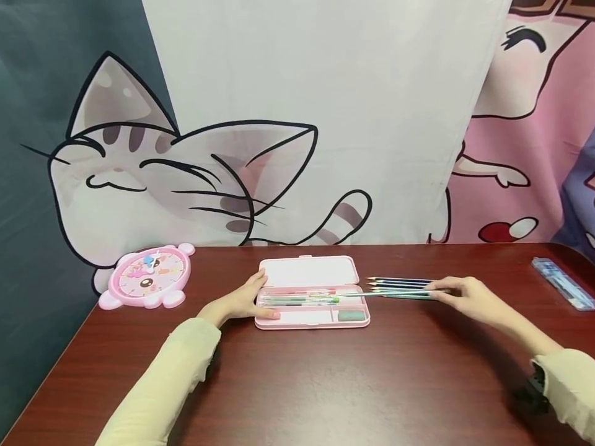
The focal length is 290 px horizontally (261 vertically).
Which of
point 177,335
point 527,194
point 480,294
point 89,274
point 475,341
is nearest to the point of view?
point 177,335

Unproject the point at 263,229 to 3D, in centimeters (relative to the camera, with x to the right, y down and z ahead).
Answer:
(-7.8, 1.6, 65.9)

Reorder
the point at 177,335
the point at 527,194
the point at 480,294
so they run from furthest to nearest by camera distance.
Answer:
the point at 527,194 → the point at 480,294 → the point at 177,335

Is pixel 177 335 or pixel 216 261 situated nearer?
pixel 177 335

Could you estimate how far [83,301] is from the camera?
0.53 metres

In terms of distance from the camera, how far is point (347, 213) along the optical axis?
632 mm

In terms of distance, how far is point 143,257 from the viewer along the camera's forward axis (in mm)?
645

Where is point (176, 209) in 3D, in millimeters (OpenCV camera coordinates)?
(-271, -32, 628)

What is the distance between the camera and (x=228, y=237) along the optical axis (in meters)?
0.67

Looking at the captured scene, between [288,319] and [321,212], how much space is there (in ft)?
0.83

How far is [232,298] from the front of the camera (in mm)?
477

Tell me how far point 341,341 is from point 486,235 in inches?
17.09

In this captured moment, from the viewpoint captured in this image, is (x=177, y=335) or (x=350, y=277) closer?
(x=177, y=335)

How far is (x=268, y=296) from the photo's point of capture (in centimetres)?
55.8

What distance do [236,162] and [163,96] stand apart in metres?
0.17

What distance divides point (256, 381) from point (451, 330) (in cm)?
33.8

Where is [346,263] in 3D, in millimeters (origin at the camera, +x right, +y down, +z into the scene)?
(102, 95, 616)

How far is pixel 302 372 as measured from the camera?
1.457ft

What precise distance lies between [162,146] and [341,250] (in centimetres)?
45.7

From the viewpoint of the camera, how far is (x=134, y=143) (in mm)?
544

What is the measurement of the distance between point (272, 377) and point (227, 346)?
9.6cm

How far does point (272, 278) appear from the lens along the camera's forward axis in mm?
589

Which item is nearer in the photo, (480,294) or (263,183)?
(480,294)
